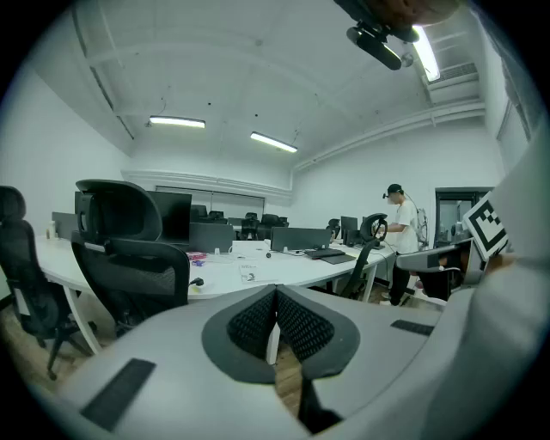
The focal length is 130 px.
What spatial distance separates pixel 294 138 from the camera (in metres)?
3.284

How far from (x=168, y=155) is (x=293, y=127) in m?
3.500

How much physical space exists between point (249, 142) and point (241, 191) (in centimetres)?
153.1

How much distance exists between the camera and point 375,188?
2.173 m

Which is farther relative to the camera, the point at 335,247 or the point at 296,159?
the point at 296,159

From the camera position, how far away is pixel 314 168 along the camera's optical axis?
12.201ft

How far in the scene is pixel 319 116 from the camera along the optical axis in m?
2.391

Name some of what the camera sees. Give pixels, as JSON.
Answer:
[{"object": "person", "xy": [402, 224]}, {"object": "black mesh-backed chair", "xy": [129, 249]}]

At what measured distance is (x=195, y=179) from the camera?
317.2cm

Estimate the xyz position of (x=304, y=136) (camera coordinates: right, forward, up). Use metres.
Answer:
(0.841, 3.138, 2.339)

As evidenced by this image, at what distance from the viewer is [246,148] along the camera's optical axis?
3.729 metres

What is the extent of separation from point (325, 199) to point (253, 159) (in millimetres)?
2526

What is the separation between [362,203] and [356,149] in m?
1.332

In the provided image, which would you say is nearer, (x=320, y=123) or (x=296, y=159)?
(x=320, y=123)

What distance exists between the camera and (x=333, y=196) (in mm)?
3102

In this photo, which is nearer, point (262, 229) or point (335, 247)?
point (335, 247)

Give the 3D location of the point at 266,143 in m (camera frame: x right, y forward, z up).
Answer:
(-0.220, 3.635, 2.380)

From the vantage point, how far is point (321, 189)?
11.271ft
